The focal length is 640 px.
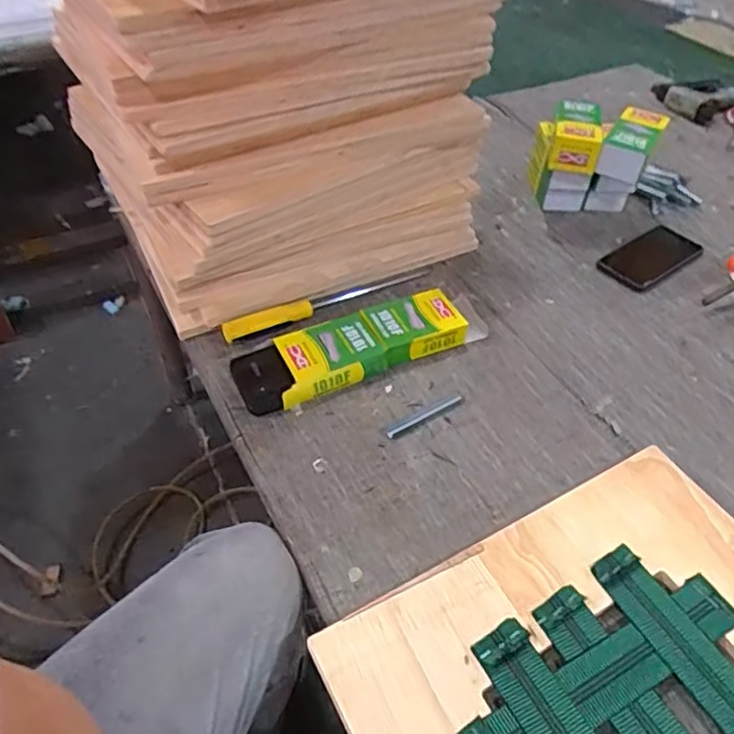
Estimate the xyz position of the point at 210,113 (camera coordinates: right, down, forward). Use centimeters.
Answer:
(-15.5, -25.3, 62.3)

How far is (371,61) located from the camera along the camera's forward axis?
676 millimetres

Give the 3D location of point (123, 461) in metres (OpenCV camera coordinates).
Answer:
(-0.488, 0.189, 1.268)

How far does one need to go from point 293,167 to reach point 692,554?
560 millimetres

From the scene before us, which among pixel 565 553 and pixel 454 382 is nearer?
pixel 565 553

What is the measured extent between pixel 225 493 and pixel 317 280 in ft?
1.874

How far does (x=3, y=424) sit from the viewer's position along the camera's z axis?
1.351m

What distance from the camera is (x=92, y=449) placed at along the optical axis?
4.250 ft

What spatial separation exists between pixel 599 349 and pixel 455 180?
29.3 cm

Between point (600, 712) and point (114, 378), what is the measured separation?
1.168 meters

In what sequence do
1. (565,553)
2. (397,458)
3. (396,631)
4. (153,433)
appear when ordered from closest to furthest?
(396,631) → (565,553) → (397,458) → (153,433)

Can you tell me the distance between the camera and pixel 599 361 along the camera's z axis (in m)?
0.763

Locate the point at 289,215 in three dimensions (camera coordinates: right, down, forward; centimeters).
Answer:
(-8.9, -17.5, 72.9)

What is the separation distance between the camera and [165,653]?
0.485m

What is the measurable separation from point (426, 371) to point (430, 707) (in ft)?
1.186

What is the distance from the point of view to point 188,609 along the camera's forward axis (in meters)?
0.511

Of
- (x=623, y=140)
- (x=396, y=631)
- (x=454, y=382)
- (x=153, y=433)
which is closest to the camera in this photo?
(x=396, y=631)

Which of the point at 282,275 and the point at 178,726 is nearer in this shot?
the point at 178,726

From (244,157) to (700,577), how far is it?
0.598 m

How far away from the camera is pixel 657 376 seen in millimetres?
748

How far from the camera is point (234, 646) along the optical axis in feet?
1.665

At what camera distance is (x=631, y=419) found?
2.280ft

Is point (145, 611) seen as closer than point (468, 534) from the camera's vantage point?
Yes
